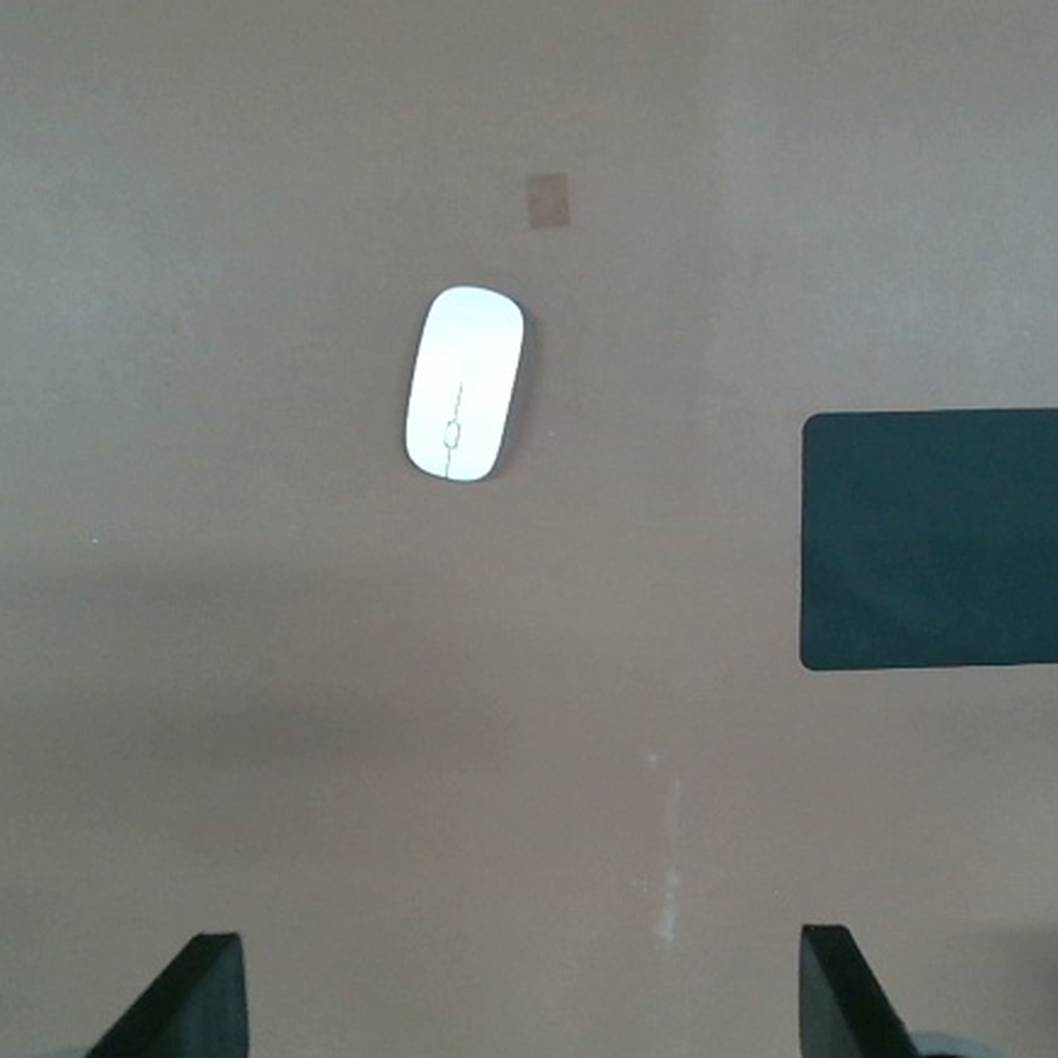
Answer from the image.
1. What's the minimum gripper opening that fits around the white mouse? No need to be exact.
57 millimeters
2. What's the camera's distance to the white mouse? No need to be exact.
550 millimeters
3. I'd like the real length of the white mouse, please. No need to be exact.
114 millimeters
